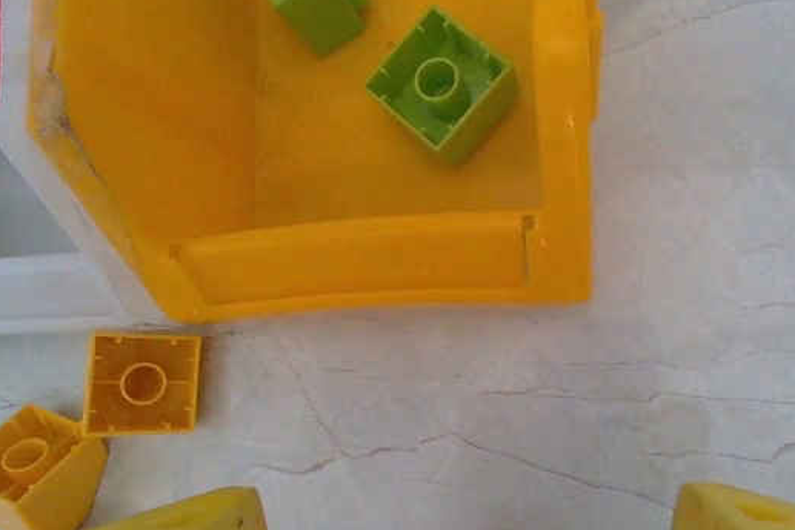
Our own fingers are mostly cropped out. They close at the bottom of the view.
What's the fingertip-to-target distance if the target is the green lego at column 442, row 80?
A) 127 millimeters
B) 80 millimeters
A
